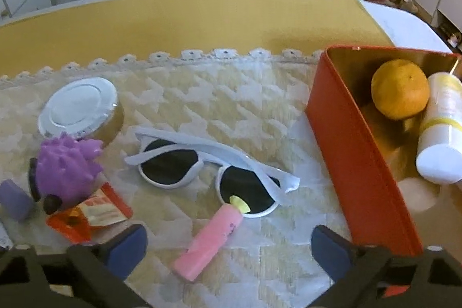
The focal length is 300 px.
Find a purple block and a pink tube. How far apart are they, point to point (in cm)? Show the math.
Purple block: at (14, 198), depth ≈ 18.3 cm
Pink tube: at (207, 243), depth ≈ 17.4 cm
Offset across the image ≈ 15.2 cm
Depth offset = 18.3 - 17.4 = 0.9 cm
Distance = √(offset across the image² + depth offset²) = √(15.2² + 0.9²) = 15.2 cm
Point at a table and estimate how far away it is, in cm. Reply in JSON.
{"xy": [197, 17], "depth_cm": 34.3}
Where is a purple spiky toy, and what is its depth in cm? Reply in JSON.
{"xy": [70, 166], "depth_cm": 17.2}
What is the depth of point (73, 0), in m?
0.949
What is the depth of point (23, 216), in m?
0.183
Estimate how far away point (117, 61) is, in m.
0.293
